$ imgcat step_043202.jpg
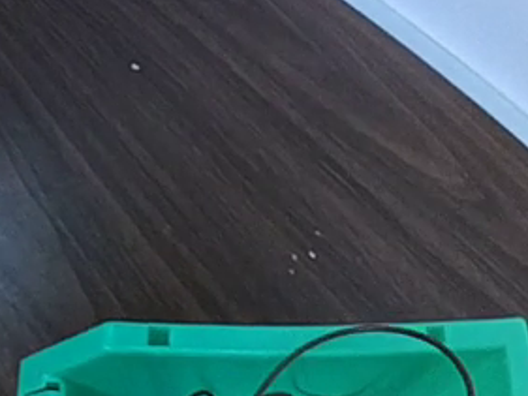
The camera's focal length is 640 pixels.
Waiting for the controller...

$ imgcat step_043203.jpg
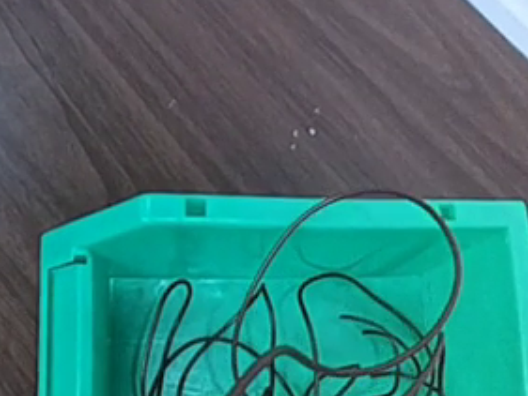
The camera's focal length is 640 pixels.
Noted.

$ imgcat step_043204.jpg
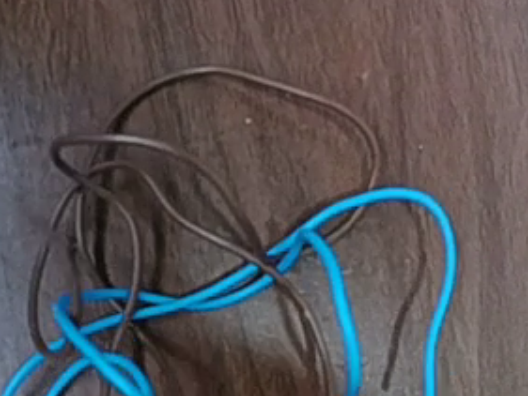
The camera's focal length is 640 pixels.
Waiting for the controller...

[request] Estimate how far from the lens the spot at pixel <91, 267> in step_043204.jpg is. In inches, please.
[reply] Roughly 5.1 inches
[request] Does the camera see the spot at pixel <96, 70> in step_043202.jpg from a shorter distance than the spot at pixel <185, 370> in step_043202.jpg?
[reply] No
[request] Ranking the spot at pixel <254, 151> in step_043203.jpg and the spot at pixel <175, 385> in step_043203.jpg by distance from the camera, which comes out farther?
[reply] The spot at pixel <254, 151> in step_043203.jpg
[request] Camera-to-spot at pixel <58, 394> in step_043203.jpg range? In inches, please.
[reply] Roughly 8.4 inches
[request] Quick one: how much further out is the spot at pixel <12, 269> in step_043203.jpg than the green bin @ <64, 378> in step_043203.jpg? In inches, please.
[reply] Roughly 1.7 inches
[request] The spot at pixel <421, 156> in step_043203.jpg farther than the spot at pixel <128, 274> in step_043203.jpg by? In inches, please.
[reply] Roughly 2.2 inches
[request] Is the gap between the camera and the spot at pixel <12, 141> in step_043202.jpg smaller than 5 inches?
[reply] No
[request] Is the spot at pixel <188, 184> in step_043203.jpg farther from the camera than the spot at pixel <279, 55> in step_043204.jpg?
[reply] Yes
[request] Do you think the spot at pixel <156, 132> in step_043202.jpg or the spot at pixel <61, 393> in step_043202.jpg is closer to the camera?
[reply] The spot at pixel <61, 393> in step_043202.jpg
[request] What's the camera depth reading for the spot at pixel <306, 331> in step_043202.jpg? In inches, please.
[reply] Roughly 7.7 inches
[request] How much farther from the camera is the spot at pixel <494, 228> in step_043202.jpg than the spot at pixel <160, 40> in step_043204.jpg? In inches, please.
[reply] 6.9 inches
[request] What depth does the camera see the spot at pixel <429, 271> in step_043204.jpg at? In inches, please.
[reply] Roughly 5.5 inches
